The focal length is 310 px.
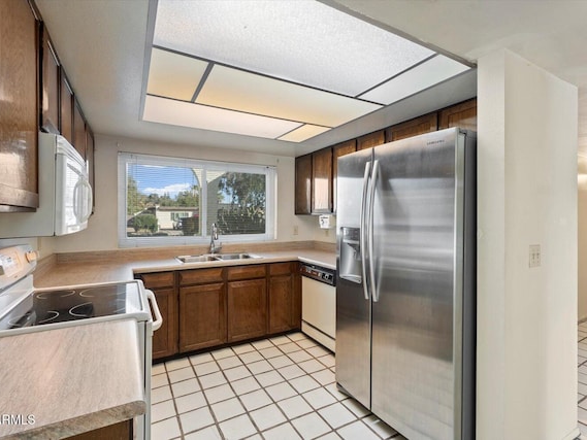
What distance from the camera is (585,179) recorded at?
3.96 meters

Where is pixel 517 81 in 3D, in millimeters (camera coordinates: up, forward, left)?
(694, 1581, -1124)

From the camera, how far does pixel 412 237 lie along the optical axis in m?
1.73

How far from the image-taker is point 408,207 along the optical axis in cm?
175

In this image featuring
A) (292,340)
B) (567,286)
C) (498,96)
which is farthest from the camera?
(292,340)

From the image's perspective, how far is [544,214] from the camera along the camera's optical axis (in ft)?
5.71

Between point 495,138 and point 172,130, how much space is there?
98.5 inches

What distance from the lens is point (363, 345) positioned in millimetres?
2072

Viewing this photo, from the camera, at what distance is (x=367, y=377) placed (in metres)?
2.04

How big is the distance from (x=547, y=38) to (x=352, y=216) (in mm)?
1321

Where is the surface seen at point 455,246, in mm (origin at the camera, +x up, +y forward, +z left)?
(-131, 1536, -792)

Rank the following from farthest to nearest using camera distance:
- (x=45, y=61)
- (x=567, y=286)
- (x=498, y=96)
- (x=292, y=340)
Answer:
(x=292, y=340), (x=567, y=286), (x=498, y=96), (x=45, y=61)

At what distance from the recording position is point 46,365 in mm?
916

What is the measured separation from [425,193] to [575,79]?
117 centimetres

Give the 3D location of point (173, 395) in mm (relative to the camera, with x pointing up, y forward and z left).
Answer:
(-1271, 2251, 868)

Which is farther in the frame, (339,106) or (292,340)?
(292,340)

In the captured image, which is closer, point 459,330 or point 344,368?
point 459,330

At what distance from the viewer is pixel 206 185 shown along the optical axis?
3.64 m

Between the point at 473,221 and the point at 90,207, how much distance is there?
2036mm

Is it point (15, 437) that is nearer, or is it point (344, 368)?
point (15, 437)

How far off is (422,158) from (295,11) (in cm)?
96

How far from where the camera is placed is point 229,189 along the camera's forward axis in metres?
3.80

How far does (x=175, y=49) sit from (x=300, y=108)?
1.01 meters
